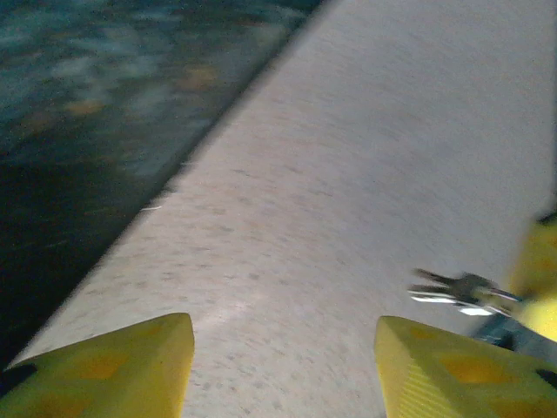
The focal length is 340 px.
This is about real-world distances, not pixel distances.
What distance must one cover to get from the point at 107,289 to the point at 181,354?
10.1 cm

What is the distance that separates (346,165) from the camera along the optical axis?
0.826ft

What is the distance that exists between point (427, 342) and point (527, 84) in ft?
1.602

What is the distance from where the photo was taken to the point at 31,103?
141mm

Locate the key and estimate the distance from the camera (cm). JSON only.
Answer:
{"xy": [457, 292], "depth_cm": 14.3}

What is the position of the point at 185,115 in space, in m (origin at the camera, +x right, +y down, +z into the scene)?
(-0.049, -0.049, 0.180)

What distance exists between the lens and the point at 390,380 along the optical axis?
8.2 centimetres

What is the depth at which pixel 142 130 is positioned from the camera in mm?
168

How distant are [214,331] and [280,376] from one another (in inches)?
2.68

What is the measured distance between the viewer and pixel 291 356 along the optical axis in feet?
0.785

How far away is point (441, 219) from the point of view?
1.105 feet

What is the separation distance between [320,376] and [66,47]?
261 mm

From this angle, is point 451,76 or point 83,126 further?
point 451,76

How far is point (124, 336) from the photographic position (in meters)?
0.075

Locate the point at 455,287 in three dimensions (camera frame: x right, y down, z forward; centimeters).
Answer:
(7.6, 3.4, 14.5)

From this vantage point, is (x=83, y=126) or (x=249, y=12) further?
(x=249, y=12)

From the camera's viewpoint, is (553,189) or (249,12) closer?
(249,12)

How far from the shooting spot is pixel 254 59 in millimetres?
200
